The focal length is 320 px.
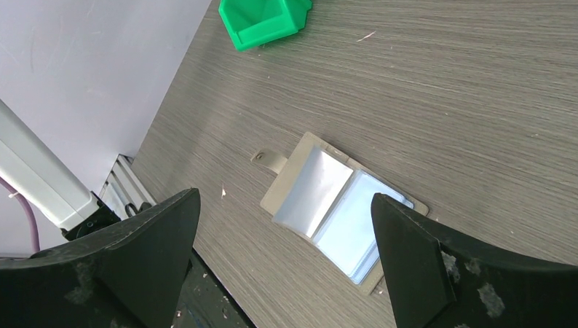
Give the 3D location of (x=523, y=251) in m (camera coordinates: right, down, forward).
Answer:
(0.180, 0.068, 0.240)

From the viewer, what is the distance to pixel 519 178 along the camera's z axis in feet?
0.834

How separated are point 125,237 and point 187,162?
0.490m

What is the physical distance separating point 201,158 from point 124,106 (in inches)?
11.84

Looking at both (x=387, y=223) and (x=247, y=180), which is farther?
(x=247, y=180)

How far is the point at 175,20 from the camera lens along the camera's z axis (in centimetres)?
68.8

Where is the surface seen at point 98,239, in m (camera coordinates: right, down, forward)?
(-0.054, 0.021, 0.088)

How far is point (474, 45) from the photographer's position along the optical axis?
305mm

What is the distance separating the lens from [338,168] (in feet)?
1.132

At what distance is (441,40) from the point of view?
12.90 inches

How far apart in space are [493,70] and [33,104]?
0.746 metres

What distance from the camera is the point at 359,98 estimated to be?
1.216 feet

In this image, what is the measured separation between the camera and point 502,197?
258 mm

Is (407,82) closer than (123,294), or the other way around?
(123,294)

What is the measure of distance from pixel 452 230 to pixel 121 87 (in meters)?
0.741

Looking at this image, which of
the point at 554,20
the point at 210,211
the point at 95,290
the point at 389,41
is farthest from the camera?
the point at 210,211

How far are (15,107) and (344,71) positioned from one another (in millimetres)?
611

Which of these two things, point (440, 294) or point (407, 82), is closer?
point (440, 294)

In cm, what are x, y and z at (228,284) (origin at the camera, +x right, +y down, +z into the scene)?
(-8.2, 16.2, 42.2)

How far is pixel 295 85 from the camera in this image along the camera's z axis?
17.44 inches

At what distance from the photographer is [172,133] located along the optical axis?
618 millimetres

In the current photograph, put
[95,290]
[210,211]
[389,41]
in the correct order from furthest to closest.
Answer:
[210,211] → [389,41] → [95,290]

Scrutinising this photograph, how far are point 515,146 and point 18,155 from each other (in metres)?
0.508
